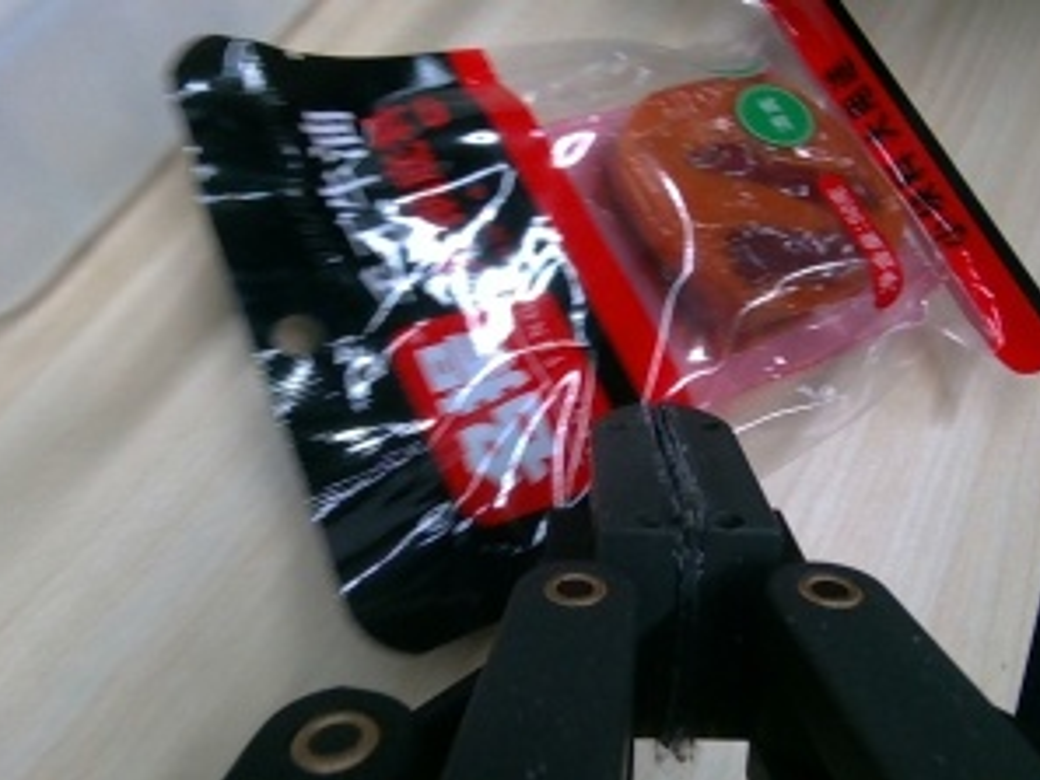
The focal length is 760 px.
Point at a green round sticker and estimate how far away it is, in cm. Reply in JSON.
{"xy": [775, 117], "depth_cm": 16.1}
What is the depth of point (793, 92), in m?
0.165
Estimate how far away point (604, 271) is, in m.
0.147
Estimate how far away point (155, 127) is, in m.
0.141
